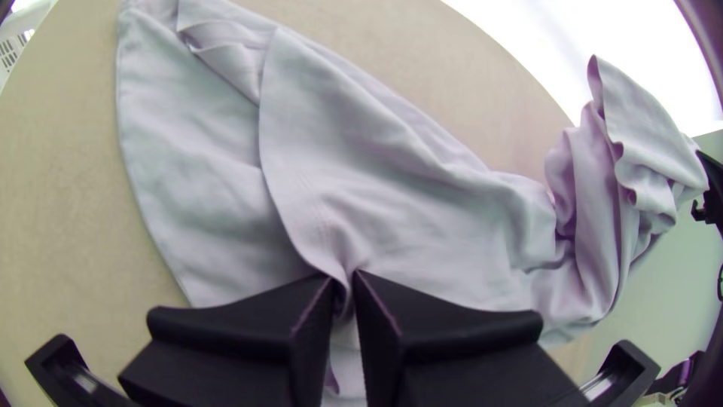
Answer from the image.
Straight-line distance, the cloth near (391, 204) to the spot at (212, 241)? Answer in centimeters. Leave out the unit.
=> 9.8
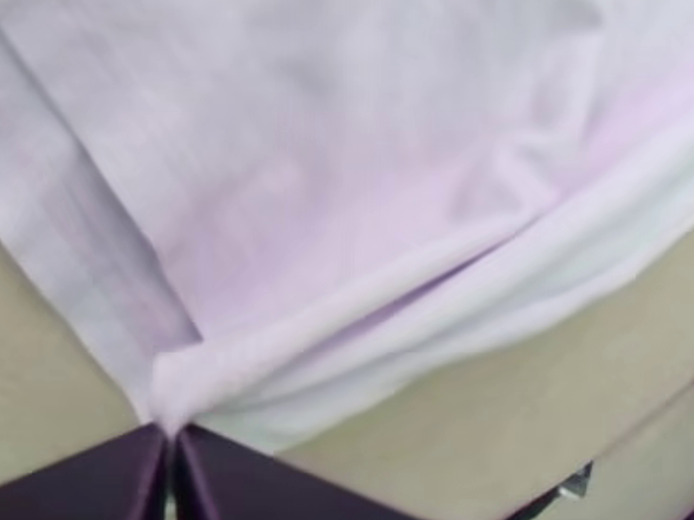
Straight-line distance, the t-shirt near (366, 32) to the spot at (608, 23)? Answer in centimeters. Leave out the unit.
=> 8.4
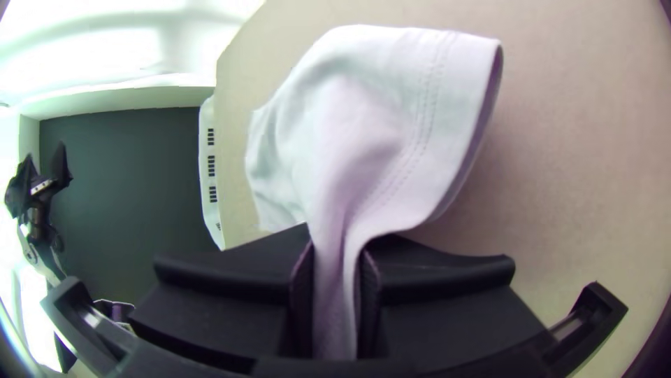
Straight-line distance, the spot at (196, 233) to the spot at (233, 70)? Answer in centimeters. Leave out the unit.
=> 136.8
